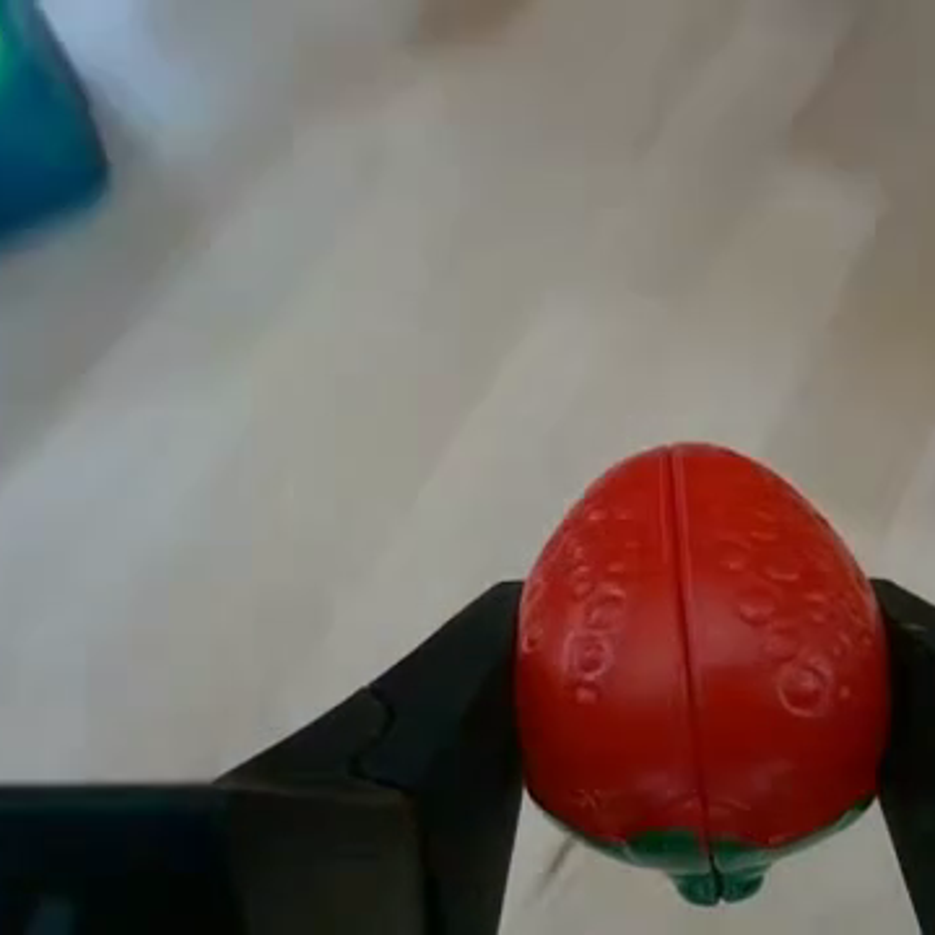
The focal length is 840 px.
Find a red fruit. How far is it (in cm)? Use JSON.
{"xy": [702, 679], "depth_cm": 7.5}
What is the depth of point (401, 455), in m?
0.277
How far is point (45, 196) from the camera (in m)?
0.338
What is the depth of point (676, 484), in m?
0.090
